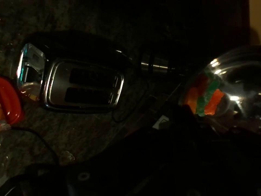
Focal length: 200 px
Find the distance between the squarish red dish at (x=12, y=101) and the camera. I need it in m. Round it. 0.57 m
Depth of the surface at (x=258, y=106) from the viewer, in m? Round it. 0.20 m
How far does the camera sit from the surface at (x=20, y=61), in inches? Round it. 21 in
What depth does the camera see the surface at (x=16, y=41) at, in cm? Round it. 55 cm
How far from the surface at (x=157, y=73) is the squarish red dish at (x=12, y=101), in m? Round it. 0.52 m
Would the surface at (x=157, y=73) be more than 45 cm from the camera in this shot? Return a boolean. true
